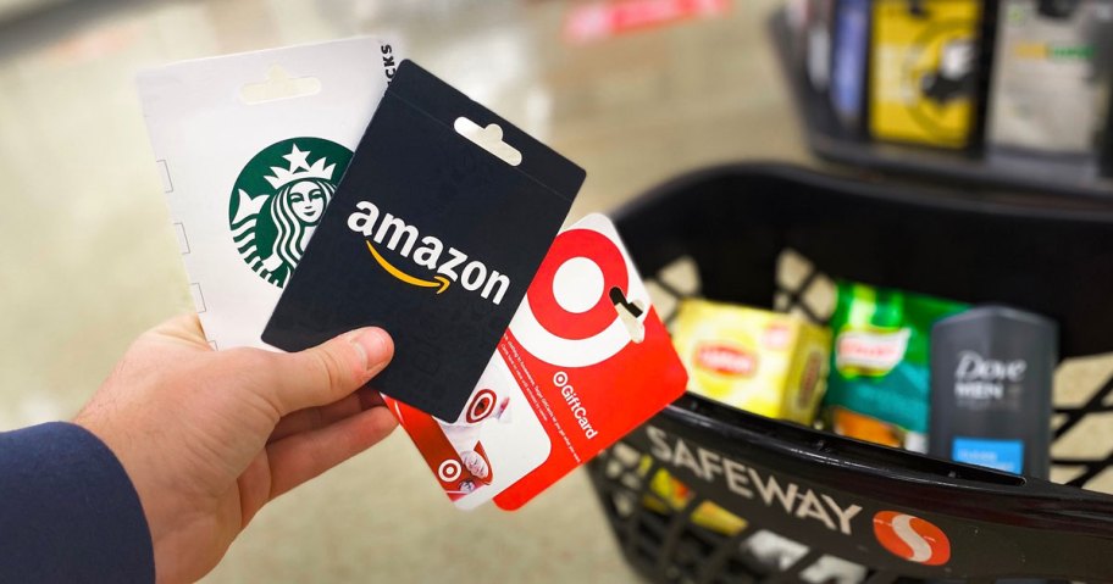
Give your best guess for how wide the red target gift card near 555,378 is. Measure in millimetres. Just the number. 75
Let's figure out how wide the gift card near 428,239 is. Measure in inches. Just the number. 3.9
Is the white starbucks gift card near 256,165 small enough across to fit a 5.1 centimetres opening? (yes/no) No.
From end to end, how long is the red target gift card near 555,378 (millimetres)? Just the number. 139
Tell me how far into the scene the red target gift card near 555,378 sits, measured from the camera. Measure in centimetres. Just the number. 64.8
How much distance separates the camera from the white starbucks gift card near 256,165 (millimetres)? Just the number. 608
